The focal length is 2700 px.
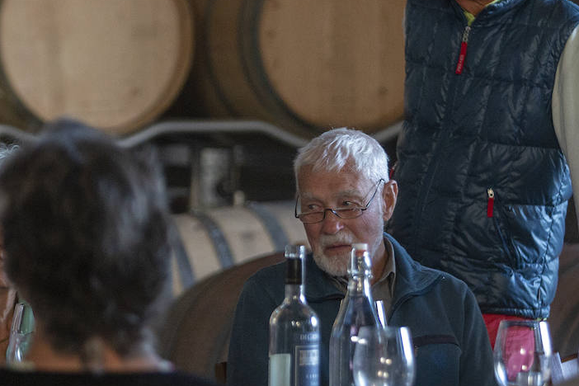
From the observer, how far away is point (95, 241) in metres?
3.01

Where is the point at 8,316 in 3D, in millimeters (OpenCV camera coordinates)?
(-546, 240, 5271)

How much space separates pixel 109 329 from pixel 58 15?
19.4 feet

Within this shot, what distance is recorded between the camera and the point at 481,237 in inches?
238

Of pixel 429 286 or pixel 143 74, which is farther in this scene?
pixel 143 74

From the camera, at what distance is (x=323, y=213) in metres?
5.47

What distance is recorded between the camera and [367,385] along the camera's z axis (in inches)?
151

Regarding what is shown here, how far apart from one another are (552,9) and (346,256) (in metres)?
0.92

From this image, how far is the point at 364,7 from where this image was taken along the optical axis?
31.1 feet

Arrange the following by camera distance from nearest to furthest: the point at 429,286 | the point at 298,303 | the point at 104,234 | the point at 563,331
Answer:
1. the point at 104,234
2. the point at 298,303
3. the point at 429,286
4. the point at 563,331

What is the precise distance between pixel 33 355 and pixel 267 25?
6086 millimetres

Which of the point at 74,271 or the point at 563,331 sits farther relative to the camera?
the point at 563,331

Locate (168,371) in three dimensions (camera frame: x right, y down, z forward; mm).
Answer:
(-136, 201, 3045)

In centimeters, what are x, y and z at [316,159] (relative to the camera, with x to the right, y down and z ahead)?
(5, -7, 552)

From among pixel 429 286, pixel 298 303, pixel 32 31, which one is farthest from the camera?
pixel 32 31

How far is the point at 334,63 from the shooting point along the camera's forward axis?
9.40 metres

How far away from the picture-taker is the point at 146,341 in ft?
10.2

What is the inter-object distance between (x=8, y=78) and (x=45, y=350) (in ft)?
18.6

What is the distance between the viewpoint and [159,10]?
9.14 m

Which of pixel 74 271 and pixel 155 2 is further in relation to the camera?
pixel 155 2

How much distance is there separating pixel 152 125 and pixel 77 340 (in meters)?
6.20

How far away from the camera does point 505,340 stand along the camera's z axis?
13.5 feet

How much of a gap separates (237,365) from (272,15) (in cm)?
409
